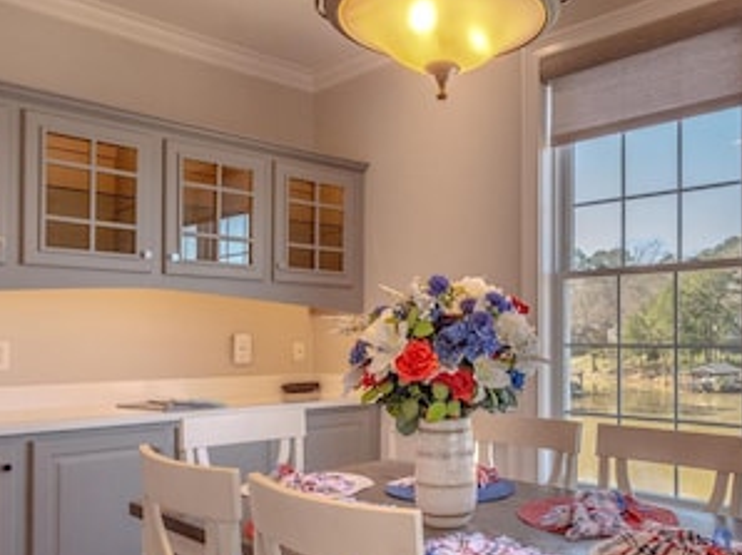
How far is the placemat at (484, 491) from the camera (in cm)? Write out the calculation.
Edge pixels: (384, 489), (515, 490)
Actual size: about 36.5 cm
Size in the image = sqrt((515 - 384)^2 + (490 - 489)^2) = 131 px
Focal length: about 730 px
Depth = focal length * actual size / size in the image = 730 * 36.5 / 131 = 203.4 cm
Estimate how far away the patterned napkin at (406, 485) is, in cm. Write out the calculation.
Edge pixels: (384, 485), (512, 485)
Actual size: about 37.4 cm
Size in the image = 512 - 384 = 128 px
Depth = focal length * actual size / size in the image = 730 * 37.4 / 128 = 213.3 cm
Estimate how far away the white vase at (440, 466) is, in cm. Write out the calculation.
Edge pixels: (443, 420), (449, 528)
Actual size: about 25.0 cm
Size in the image = sqrt((449 - 443)^2 + (528 - 420)^2) = 108 px
Depth = focal length * actual size / size in the image = 730 * 25.0 / 108 = 169.0 cm
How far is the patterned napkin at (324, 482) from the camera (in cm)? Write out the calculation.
Edge pixels: (275, 476), (373, 485)
Actual size: about 26.6 cm
Size in the image = sqrt((373 - 275)^2 + (485 - 476)^2) = 98 px
Depth = focal length * actual size / size in the image = 730 * 26.6 / 98 = 198.1 cm
